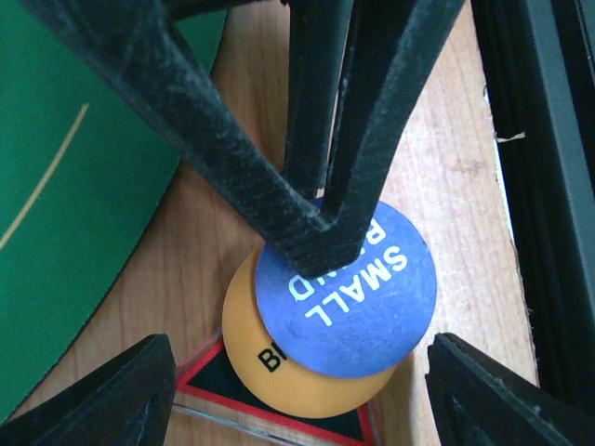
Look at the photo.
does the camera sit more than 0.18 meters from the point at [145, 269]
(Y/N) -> N
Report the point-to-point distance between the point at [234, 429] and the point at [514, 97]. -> 0.140 meters
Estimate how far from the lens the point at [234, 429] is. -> 0.104 meters
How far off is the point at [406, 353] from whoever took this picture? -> 0.090 meters
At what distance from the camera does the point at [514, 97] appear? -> 0.124 meters
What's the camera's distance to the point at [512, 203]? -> 0.117 meters
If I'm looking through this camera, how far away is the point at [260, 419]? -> 0.104 meters
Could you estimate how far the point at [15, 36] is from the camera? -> 0.120 meters
